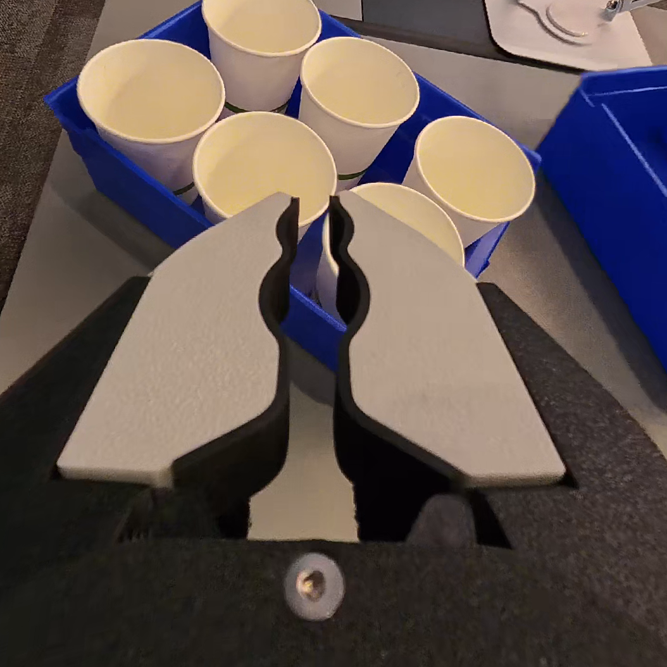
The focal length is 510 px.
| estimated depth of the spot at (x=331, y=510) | 14 in |
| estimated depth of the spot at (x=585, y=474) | 3 in |
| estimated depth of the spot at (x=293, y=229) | 5 in |
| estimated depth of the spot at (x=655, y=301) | 17 in |
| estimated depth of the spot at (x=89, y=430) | 3 in |
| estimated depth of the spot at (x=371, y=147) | 14 in |
